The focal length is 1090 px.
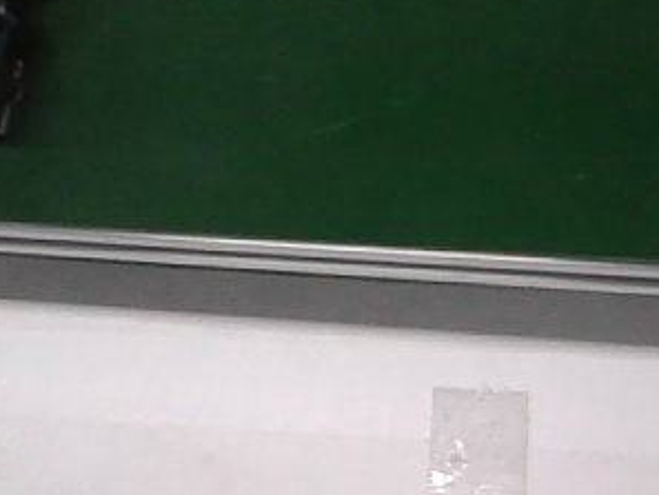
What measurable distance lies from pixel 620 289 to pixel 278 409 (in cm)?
12.0

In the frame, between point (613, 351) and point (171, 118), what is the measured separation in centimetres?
14.9

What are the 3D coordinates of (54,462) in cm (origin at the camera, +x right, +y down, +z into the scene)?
(-8.8, 7.0, 35.6)

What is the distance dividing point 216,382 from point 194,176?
81 millimetres

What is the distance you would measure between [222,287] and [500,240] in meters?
0.119

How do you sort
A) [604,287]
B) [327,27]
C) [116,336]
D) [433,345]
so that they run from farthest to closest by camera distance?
1. [116,336]
2. [433,345]
3. [327,27]
4. [604,287]

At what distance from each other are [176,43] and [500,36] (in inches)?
3.62

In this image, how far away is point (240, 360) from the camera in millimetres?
356

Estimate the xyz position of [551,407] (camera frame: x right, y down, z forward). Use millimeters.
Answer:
(68, 49, 329)

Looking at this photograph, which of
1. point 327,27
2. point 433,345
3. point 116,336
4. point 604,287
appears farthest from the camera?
point 116,336

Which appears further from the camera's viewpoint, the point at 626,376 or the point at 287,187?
the point at 626,376

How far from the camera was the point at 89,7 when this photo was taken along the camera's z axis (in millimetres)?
331

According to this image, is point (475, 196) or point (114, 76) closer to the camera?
point (475, 196)

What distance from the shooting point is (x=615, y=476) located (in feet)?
1.042

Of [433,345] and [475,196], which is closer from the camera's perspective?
[475,196]

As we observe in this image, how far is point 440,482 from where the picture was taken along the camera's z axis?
12.91 inches

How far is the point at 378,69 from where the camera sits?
305 millimetres

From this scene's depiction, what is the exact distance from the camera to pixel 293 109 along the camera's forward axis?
0.305m

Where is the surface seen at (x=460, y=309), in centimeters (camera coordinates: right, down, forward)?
(4.2, 2.0, 34.6)

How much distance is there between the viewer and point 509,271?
0.283m

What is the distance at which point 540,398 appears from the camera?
33.1 centimetres

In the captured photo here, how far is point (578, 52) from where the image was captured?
29.4cm

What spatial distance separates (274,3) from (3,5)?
7.5 cm
